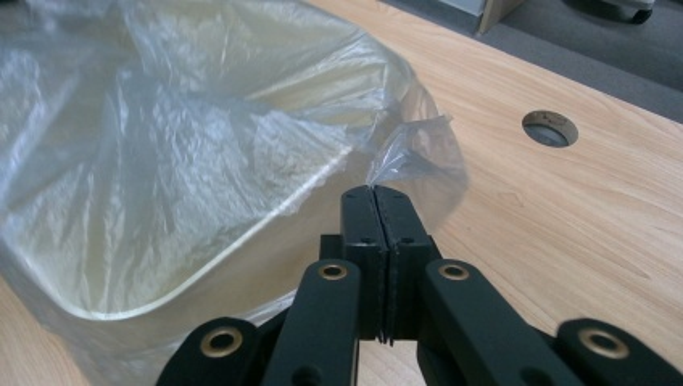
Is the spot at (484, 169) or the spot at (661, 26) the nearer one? the spot at (484, 169)
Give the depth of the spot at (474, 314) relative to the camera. 59 mm
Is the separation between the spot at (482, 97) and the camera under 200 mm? nope
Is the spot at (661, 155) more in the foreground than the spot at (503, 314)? nope
